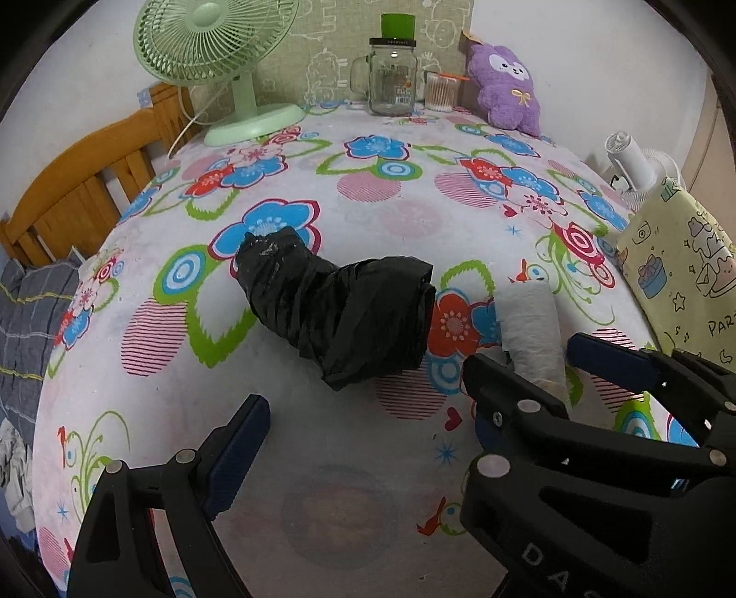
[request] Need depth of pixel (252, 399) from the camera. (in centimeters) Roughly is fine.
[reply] Its depth is about 10 cm.
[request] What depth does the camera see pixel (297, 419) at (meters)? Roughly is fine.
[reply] Somewhere near 0.11 m.
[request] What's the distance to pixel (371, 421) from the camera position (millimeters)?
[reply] Depth: 115 mm.
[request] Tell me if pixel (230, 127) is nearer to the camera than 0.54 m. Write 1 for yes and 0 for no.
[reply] 1
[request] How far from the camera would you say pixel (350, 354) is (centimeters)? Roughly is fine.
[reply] I'd estimate 10 cm.
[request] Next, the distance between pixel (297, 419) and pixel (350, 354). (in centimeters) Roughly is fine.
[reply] Roughly 4 cm.
